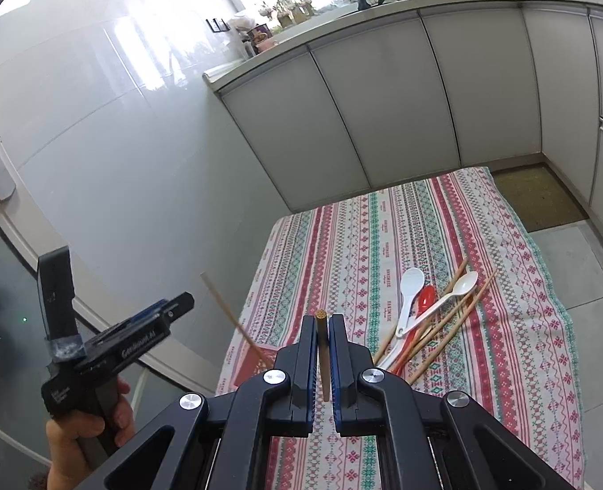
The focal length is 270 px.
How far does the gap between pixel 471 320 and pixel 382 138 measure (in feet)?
2.66

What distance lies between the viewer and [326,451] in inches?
11.83

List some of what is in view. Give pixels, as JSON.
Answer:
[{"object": "stick", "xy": [228, 311]}]

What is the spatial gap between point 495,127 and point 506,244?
0.71 meters

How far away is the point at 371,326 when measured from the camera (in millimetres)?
418

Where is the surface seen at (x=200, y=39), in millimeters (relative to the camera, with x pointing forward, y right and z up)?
(855, -451, 870)

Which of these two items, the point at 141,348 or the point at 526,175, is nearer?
the point at 141,348

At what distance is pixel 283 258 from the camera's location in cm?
65.9

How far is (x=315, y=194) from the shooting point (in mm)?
1208

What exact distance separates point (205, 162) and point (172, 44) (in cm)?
50.2

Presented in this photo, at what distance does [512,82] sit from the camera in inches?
24.84

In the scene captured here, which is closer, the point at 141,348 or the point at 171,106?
the point at 141,348

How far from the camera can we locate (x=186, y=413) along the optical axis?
0.190ft

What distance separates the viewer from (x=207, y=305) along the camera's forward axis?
73.5 cm

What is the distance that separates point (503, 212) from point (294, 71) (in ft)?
2.64

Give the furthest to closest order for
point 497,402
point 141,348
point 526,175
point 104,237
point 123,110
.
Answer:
1. point 526,175
2. point 123,110
3. point 104,237
4. point 497,402
5. point 141,348

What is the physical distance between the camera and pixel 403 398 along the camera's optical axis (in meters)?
0.06

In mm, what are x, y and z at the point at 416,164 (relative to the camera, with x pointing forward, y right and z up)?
(991, 454, 328)
